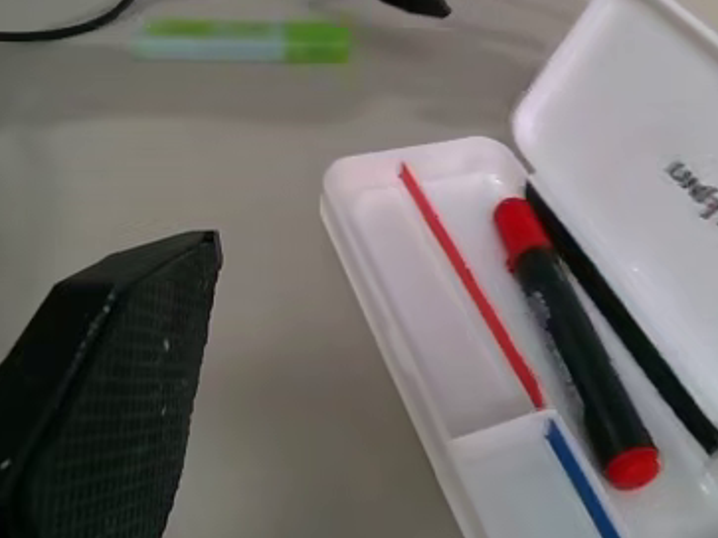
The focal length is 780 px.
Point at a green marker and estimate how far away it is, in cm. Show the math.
Position in the image: (240, 40)
Edge pixels: (135, 42), (351, 42)
Size in the image = 351 − 135 = 216 px
Physical size ≈ 10.2 cm
Depth = focal length × physical size / size in the image = 780 × 10.2 / 216 = 36.8 cm
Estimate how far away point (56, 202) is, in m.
0.29
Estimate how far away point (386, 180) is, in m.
0.31
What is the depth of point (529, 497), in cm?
22.1
